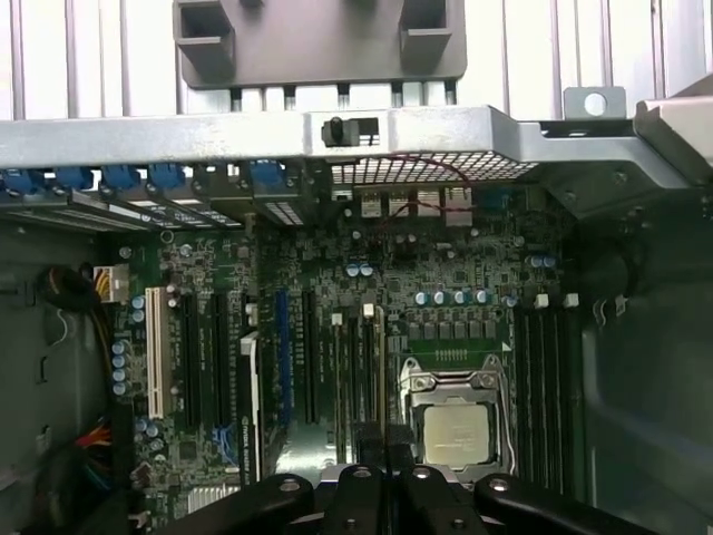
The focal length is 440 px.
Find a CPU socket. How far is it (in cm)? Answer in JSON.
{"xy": [452, 433], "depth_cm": 29.5}
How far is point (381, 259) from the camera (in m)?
0.303
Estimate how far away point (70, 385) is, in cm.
26.5
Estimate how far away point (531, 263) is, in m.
0.297
